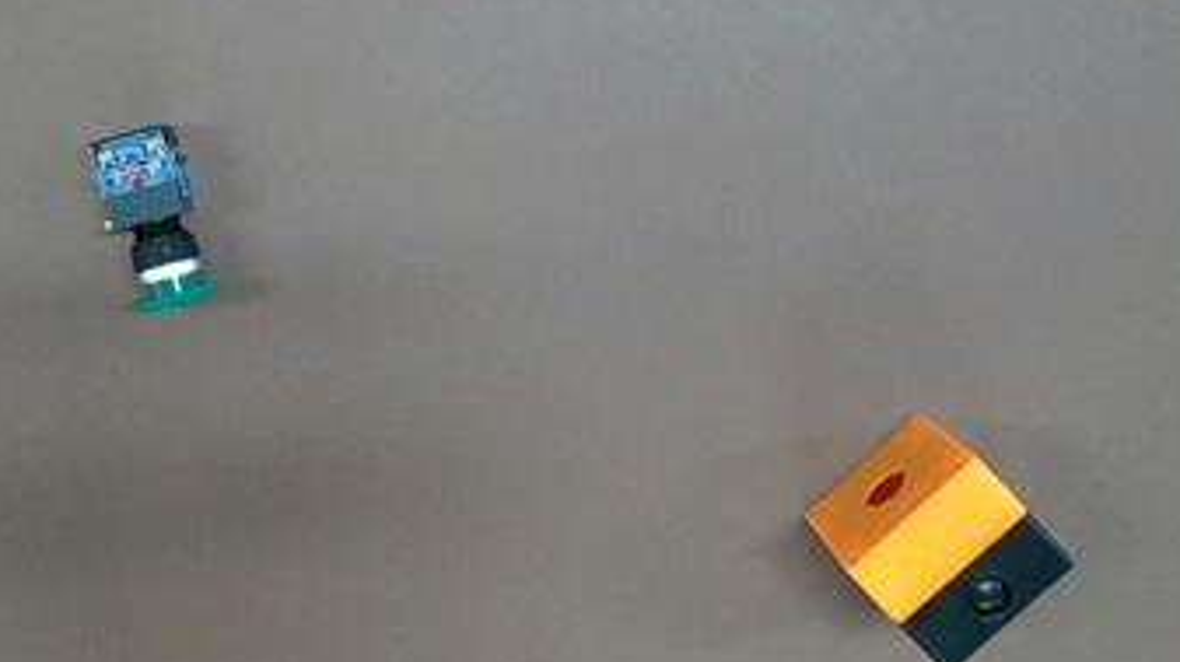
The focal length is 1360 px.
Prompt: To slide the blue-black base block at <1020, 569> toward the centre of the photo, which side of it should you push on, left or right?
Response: right

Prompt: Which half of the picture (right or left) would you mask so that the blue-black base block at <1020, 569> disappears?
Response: right

